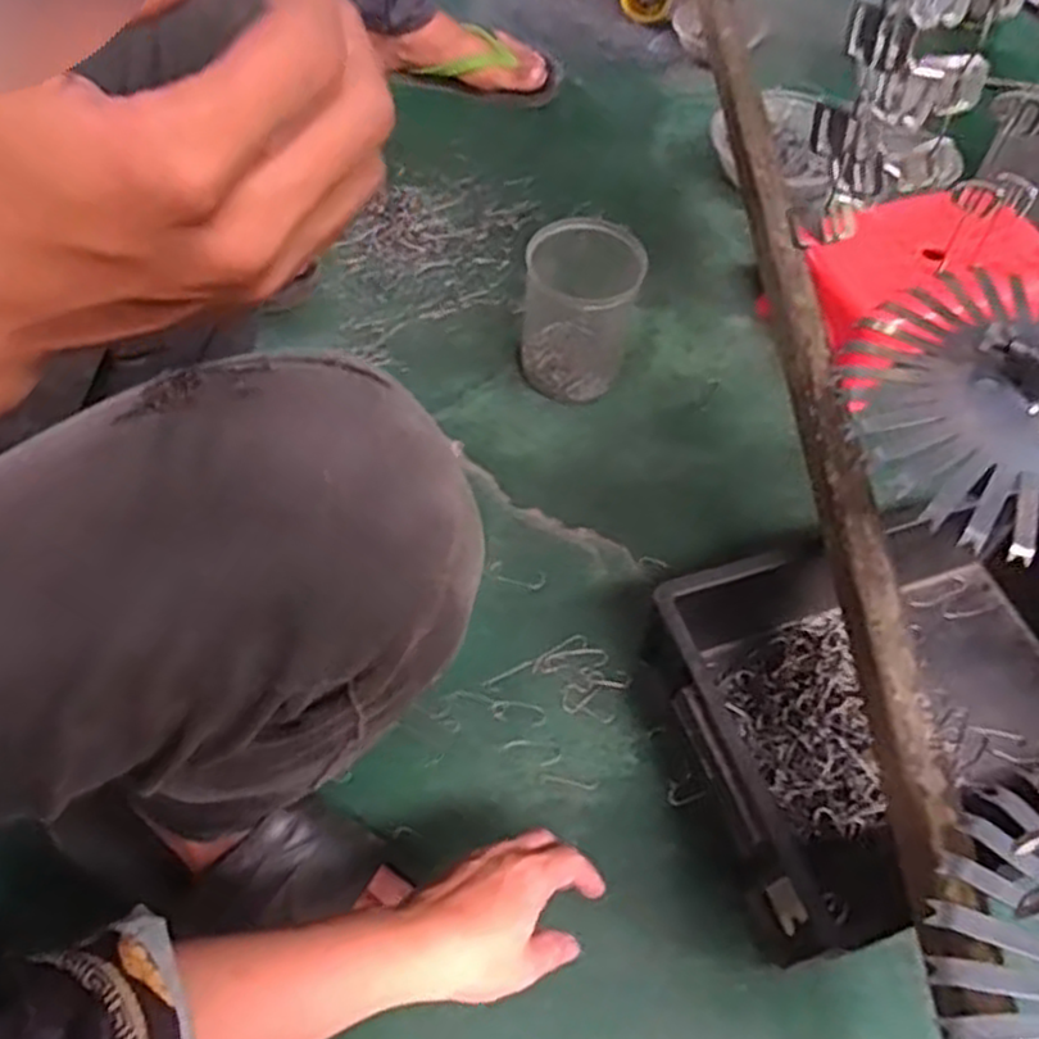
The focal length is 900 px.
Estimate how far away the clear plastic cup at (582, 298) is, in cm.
83.9
